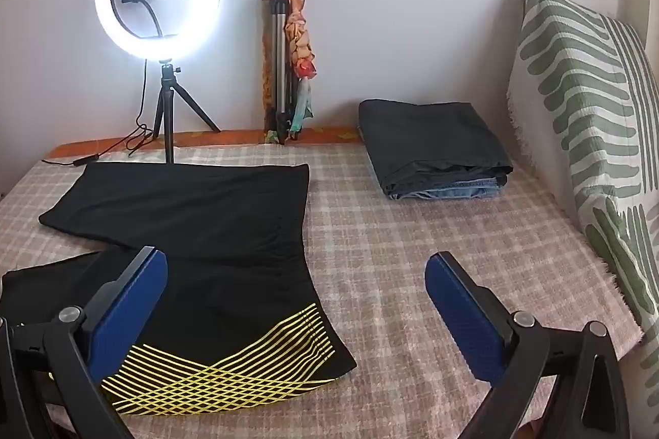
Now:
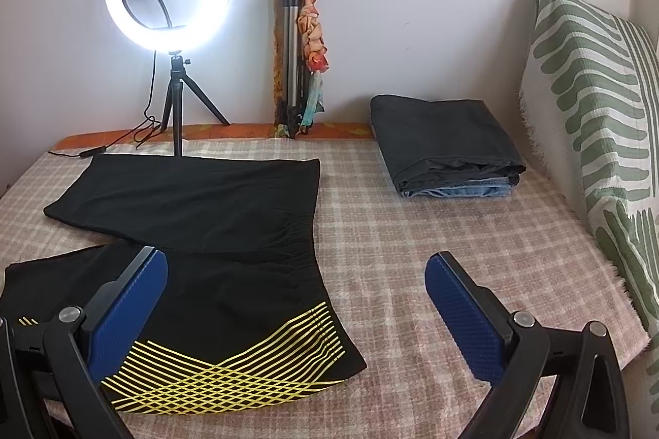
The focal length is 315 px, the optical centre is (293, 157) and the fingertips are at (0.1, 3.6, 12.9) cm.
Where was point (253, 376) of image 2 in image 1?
[246, 377]
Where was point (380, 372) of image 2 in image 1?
[370, 371]
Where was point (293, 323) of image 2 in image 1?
[284, 324]
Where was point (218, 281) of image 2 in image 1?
[211, 284]
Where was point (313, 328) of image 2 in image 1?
[303, 328]
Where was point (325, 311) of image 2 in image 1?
[315, 312]
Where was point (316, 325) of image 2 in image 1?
[306, 326]
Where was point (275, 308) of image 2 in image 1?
[267, 310]
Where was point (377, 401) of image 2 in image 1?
[369, 399]
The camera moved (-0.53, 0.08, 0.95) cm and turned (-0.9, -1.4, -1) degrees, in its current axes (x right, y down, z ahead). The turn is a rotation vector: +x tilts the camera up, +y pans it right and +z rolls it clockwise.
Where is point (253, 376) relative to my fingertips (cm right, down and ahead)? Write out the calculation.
In image 1: (246, 377)
Lens distortion: too large to triangulate
Depth ≈ 25.0 cm
Right of the camera ≈ -3.9 cm
Down from the camera ≈ 21.3 cm
Offset = (right, down, depth) − fingertips = (-3.9, 21.3, 25.0) − (0.1, 3.6, 12.9) = (-4.0, 17.7, 12.1) cm
Would closing now pinch that exact spot? no
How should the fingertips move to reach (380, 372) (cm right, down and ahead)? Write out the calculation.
In image 1: (370, 371)
Lens distortion: too large to triangulate
Depth ≈ 25.2 cm
Right of the camera ≈ 8.6 cm
Down from the camera ≈ 21.5 cm
Offset = (right, down, depth) − fingertips = (8.6, 21.5, 25.2) − (0.1, 3.6, 12.9) = (8.5, 17.9, 12.3) cm
Would closing now pinch that exact spot? no
